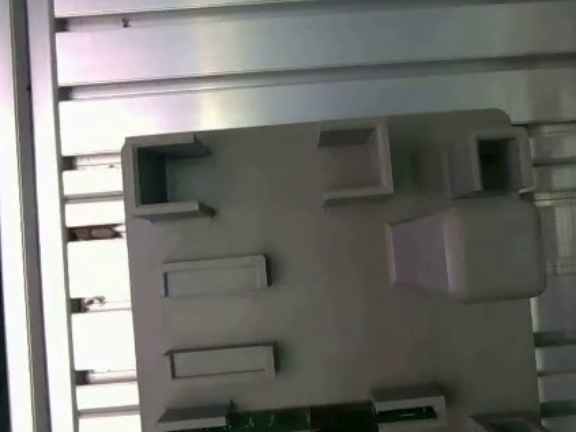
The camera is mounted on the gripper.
Operator: Estimate the distance between the camera and the grey fixture seen at x=323, y=315. [cm] No need to be exact.
Robot: 29 cm
Operator: Is it pixel x=447, y=247 or pixel x=288, y=177 that's closer to the camera?
Robot: pixel x=447, y=247
Operator: Distance of pixel x=564, y=387 from the lens? [cm] No need to be exact.
Robot: 30 cm
Operator: is pixel x=259, y=78 closer than 19 cm to the camera
Robot: no
Operator: Based on this photo, what's the distance between the grey fixture seen at x=323, y=315 and pixel x=26, y=372? [cm] No need to be exact.
Robot: 17 cm
Operator: Are the camera and pixel x=41, y=368 less than 20 cm apart?
Robot: no
Operator: Less than 12 cm between the lens and pixel x=458, y=428?
Robot: no
Operator: I'm checking: pixel x=26, y=372 further than 20 cm from the camera?
Robot: yes
